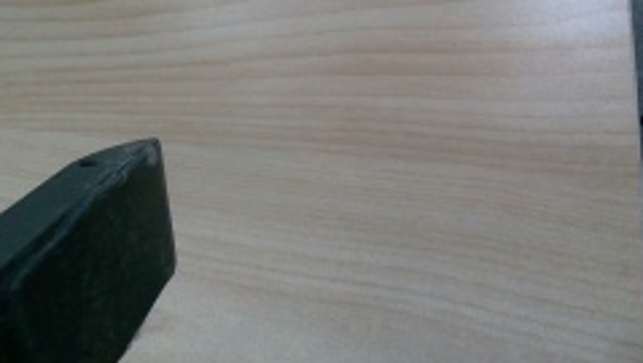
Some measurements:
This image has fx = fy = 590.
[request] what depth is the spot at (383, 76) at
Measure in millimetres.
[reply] 172 millimetres.
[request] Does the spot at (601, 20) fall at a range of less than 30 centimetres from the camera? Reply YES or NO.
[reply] YES.
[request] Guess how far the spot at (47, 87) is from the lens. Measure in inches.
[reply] 7.9 inches.
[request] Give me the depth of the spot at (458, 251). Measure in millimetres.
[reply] 135 millimetres.
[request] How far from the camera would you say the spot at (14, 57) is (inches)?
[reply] 8.4 inches.
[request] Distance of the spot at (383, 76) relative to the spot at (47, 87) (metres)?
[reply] 0.110 metres.
